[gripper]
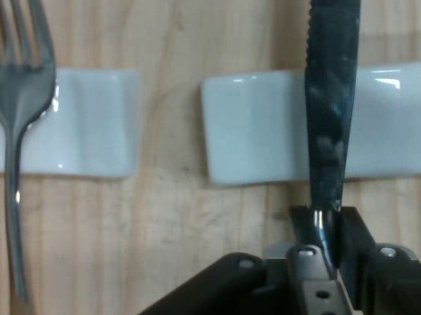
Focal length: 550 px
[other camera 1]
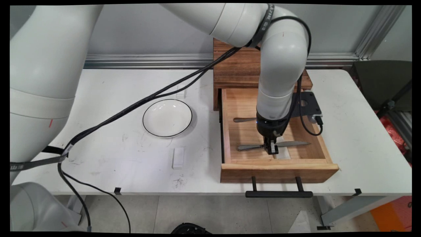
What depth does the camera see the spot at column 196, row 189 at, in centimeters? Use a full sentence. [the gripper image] From where the picture was taken, the spot at column 196, row 189 is about 23.7 cm away.
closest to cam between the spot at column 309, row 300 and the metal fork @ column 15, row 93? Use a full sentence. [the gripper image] Between the metal fork @ column 15, row 93 and the spot at column 309, row 300, the nearer to the camera turns out to be the spot at column 309, row 300.
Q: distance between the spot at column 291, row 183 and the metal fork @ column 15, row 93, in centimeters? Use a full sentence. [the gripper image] The actual distance between the spot at column 291, row 183 and the metal fork @ column 15, row 93 is close to 12.0 cm.
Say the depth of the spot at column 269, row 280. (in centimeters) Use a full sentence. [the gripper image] The image puts the spot at column 269, row 280 at a depth of 13.7 cm.
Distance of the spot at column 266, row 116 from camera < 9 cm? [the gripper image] No.
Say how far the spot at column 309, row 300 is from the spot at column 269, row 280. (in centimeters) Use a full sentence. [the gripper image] In the real scene, the spot at column 309, row 300 and the spot at column 269, row 280 are separated by 2.6 cm, point to point.
